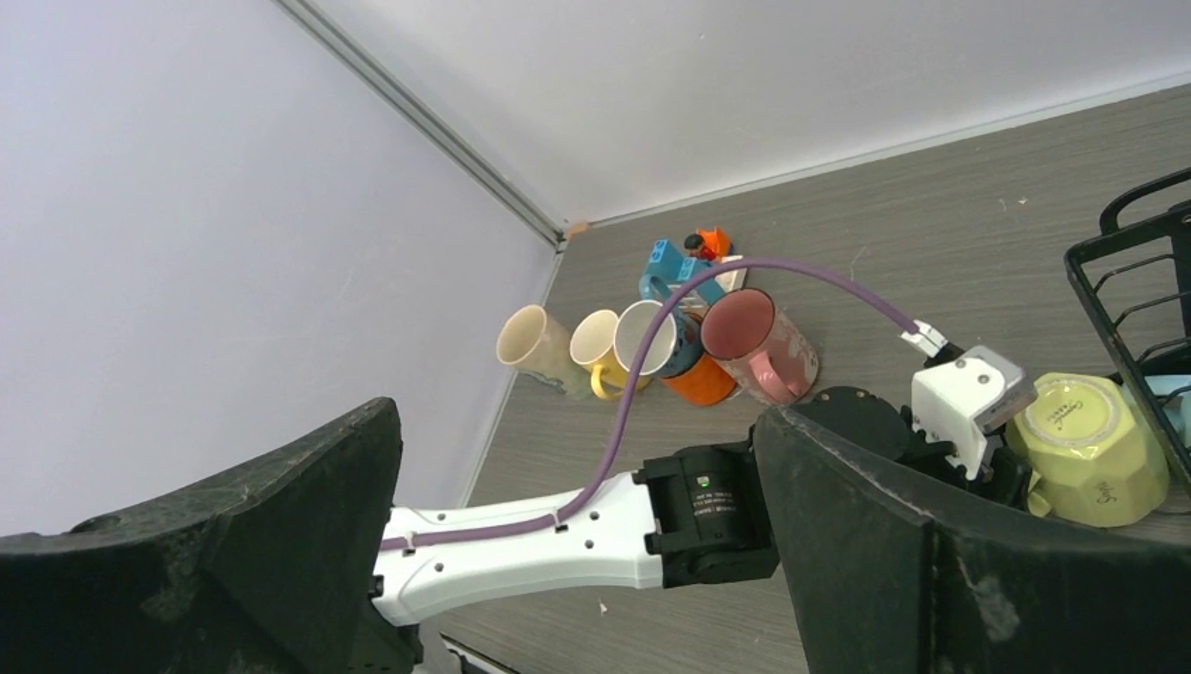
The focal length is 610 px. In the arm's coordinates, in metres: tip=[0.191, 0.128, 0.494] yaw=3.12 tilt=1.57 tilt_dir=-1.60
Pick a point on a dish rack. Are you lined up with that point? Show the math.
Dish rack: pixel (1118, 235)
Going straight down, the gripper lands: below the picture
Offset right in the picture ≈ 0.171 m
Offset up in the picture ≈ 0.158 m
Picture right, in the arm's axes = (cos(yaw), sin(yaw)) = (cos(3.12), sin(3.12)) = (-1.000, 0.022)
Picture up, in the arm's axes = (-sin(yaw), cos(yaw)) = (-0.022, -1.000)
Move = offset right * picture right + offset up * picture up = 0.171 * (-1.000, 0.022) + 0.158 * (-0.022, -1.000) = (-0.174, -0.154) m
New position = tip + move = (0.191, 0.128) + (-0.174, -0.154) = (0.017, -0.026) m
Distance to move = sqrt((-0.174)^2 + (-0.154)^2) = 0.232 m
Lined up (within 0.02 m)? 0.232 >= 0.02, so no
